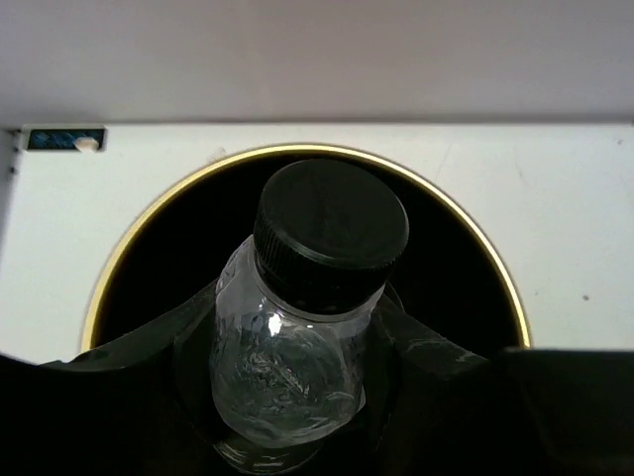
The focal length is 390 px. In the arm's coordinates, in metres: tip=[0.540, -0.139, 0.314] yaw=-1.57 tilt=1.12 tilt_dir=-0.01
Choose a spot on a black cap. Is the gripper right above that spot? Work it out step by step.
Black cap: pixel (334, 220)
Spot straight below the gripper: (295, 285)
Error right in the picture ≈ 0.010 m
Error up in the picture ≈ 0.005 m
Picture right, in the arm's axes = (cos(yaw), sin(yaw)) = (cos(-1.57), sin(-1.57)) = (0.001, -1.000)
Picture up, in the arm's axes = (-sin(yaw), cos(yaw)) = (1.000, 0.001)
Move = error right × picture right + error up × picture up = 0.010 × (0.001, -1.000) + 0.005 × (1.000, 0.001) = (0.005, -0.010) m
New position = tip + move = (0.540, -0.139) + (0.005, -0.010) = (0.545, -0.149) m
Distance to move = √(0.005² + (-0.010)²) = 0.011 m
Lined up (within 0.02 m)? 0.011 < 0.02, so yes
